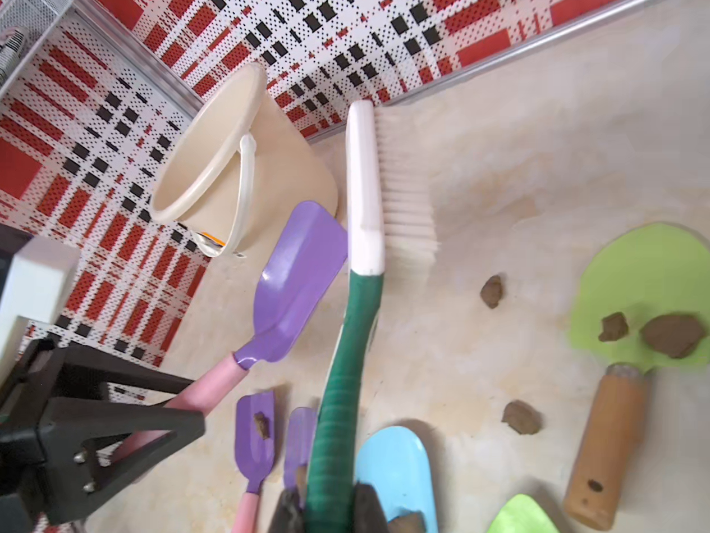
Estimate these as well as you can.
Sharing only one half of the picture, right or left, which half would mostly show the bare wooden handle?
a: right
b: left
a: right
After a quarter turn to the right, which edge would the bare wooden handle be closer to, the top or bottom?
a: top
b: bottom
b: bottom
